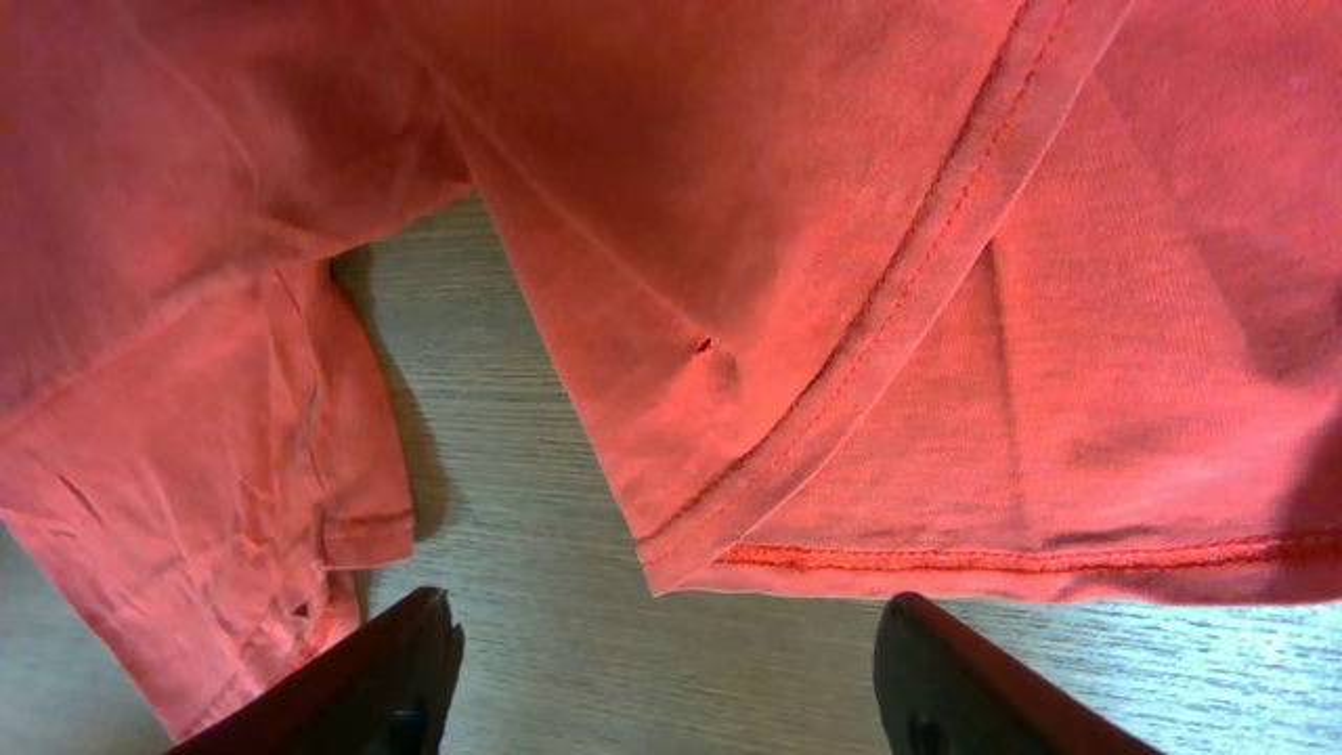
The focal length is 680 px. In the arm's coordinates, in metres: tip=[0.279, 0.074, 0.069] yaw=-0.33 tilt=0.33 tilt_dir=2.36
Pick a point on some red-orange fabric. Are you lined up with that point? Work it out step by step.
Red-orange fabric: at (919, 238)
Where the gripper would land: (760, 430)
Error right in the picture ≈ 0.033 m
Error up in the picture ≈ 0.047 m
Picture right, in the arm's axes = (cos(yaw), sin(yaw)) = (cos(-0.33), sin(-0.33)) = (0.946, -0.324)
Picture up, in the arm's axes = (-sin(yaw), cos(yaw)) = (0.324, 0.946)
Move = error right × picture right + error up × picture up = 0.033 × (0.946, -0.324) + 0.047 × (0.324, 0.946) = (0.046, 0.034) m
New position = tip + move = (0.279, 0.074) + (0.046, 0.034) = (0.325, 0.108) m
Length of the move = √(0.046² + 0.034²) = 0.057 m
Lined up (within 0.02 m)? 0.057 ≥ 0.02, so no
